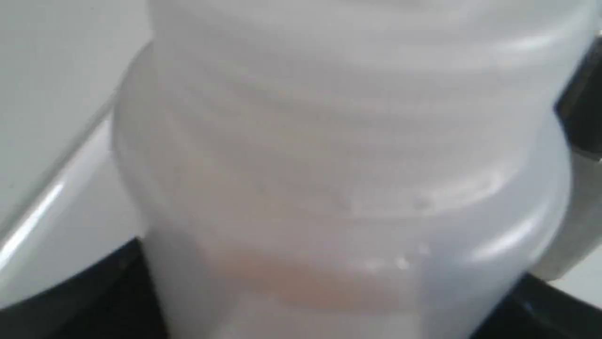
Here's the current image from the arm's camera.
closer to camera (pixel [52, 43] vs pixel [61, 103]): pixel [61, 103]
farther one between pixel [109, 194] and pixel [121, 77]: pixel [121, 77]
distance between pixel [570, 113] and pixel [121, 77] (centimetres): 36.3
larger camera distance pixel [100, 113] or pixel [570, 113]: pixel [100, 113]
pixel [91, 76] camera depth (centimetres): 40.2
